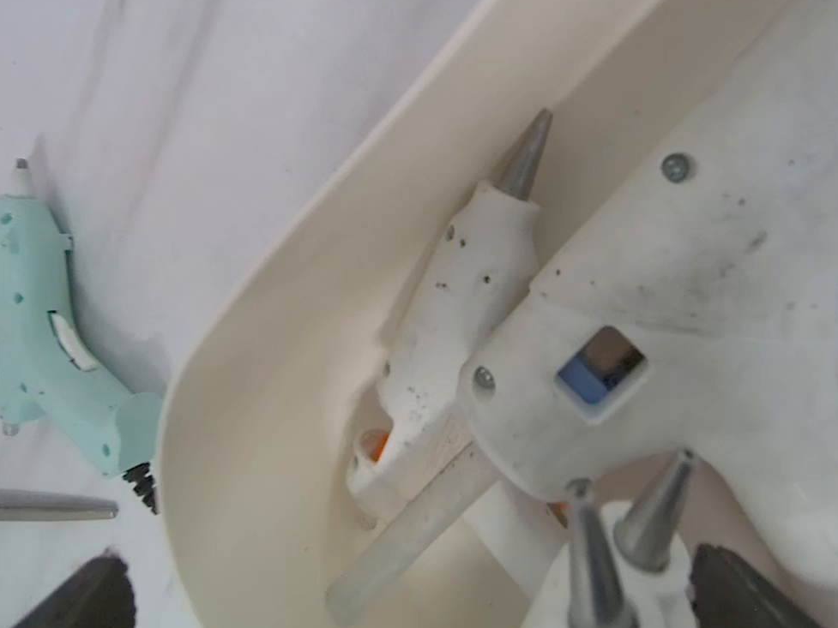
left or right of the gripper, the mint glue gun? left
how far ahead of the gripper tips is the mint glue gun along its axis
Report lengths in inches. 5.4
